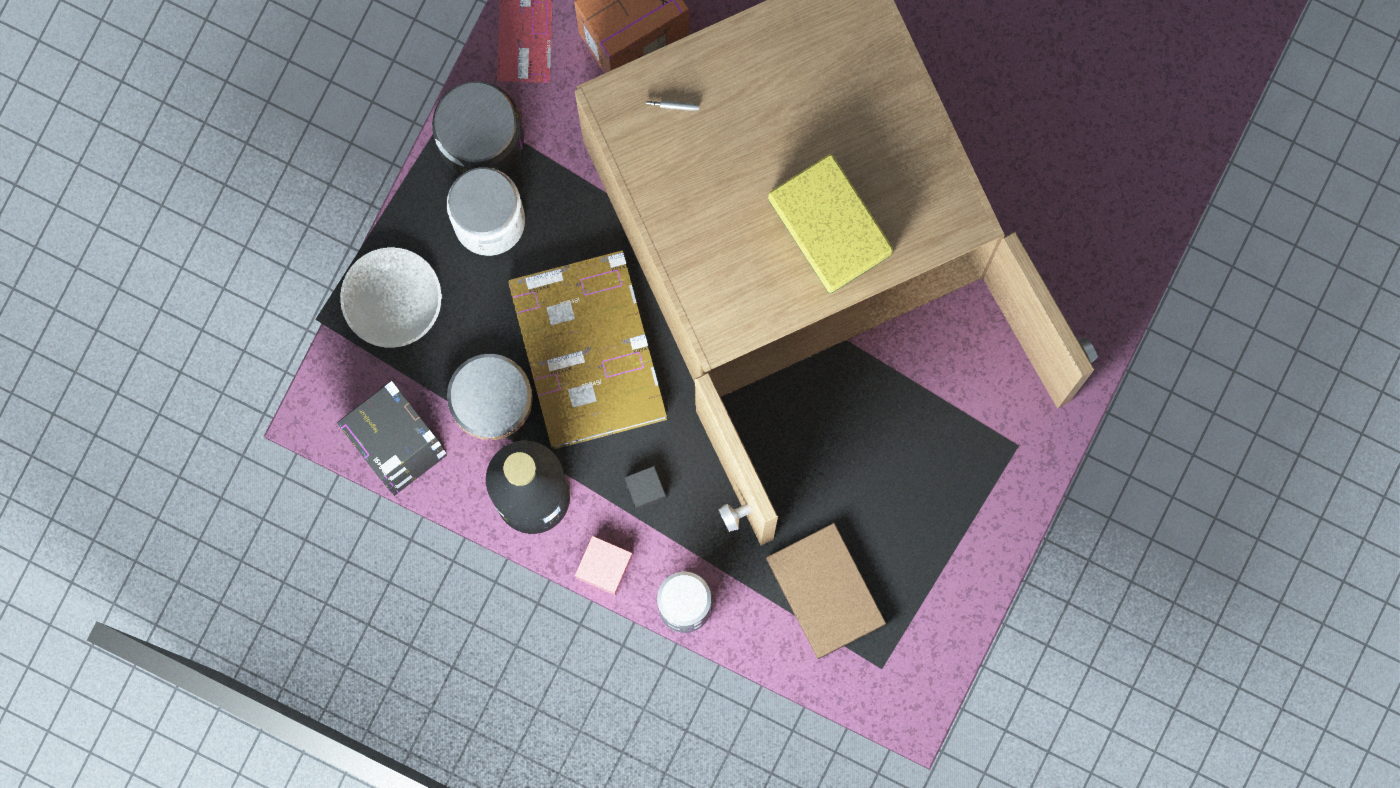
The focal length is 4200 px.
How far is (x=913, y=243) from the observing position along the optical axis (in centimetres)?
399.7

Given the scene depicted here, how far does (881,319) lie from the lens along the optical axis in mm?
4266

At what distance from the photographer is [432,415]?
4.26 m

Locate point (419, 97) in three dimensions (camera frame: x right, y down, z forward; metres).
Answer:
(-0.330, -0.348, 4.938)

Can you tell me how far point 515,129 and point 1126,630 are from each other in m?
1.09

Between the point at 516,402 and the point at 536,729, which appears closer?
the point at 516,402

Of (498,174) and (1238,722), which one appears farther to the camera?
(1238,722)

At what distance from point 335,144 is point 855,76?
1083mm

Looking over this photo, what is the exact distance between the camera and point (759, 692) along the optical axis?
4859 mm

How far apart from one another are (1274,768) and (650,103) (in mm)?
1309

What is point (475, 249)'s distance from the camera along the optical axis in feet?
13.93

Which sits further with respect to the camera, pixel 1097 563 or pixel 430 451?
pixel 1097 563

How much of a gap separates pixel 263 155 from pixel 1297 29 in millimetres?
1224

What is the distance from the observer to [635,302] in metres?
4.24

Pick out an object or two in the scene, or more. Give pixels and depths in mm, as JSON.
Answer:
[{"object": "jar", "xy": [477, 128], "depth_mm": 4191}, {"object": "box", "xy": [826, 591], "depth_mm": 4215}]

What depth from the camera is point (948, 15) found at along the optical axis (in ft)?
14.14

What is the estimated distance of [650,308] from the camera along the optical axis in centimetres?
427.4

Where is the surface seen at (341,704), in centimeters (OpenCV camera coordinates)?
(-41.4, 35.9, 485.8)
